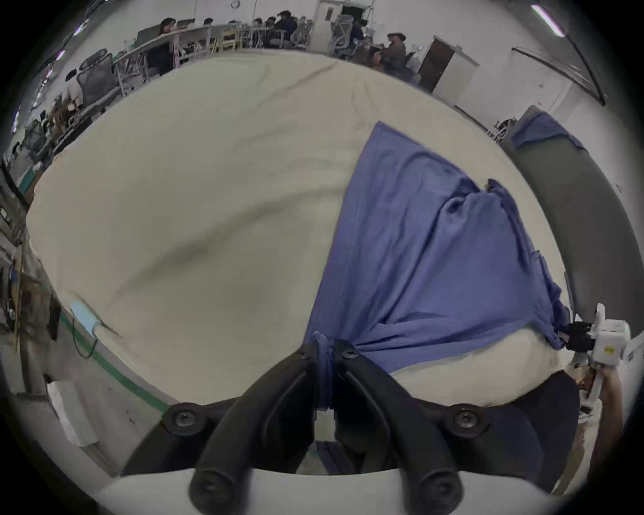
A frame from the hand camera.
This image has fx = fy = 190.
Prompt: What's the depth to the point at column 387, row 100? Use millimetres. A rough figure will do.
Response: 472

